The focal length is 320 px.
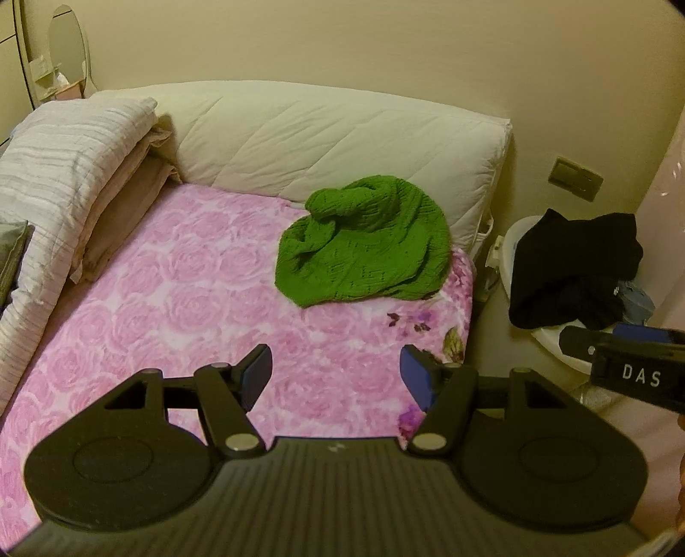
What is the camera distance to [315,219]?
0.639 metres

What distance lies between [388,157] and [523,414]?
634 millimetres

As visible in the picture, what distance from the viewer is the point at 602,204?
0.668 metres

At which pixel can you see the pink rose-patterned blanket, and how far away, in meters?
(180, 309), 0.576 meters

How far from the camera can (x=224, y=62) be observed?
710 mm

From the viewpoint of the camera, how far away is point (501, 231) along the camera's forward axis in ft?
2.823

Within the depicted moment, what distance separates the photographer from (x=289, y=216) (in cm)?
73.0

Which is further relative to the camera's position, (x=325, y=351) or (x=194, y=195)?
(x=194, y=195)

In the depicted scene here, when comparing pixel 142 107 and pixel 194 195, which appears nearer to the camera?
pixel 142 107

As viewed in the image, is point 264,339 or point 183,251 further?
point 183,251

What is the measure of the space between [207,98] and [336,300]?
2.006ft

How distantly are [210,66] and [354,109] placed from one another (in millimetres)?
477

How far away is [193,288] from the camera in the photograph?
1.993 ft

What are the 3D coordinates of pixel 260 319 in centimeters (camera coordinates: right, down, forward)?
(-13.7, 8.4, 56.4)

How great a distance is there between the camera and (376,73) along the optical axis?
651 mm

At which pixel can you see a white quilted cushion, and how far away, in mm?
(334, 142), 649 mm

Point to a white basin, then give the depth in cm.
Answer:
[552,342], 50.2 cm

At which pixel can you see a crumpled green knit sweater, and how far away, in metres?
(364, 244), 0.617 metres

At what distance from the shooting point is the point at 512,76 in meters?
0.550

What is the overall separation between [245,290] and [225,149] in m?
0.380

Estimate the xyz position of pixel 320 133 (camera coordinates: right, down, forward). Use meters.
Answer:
(-0.035, -0.305, 0.651)
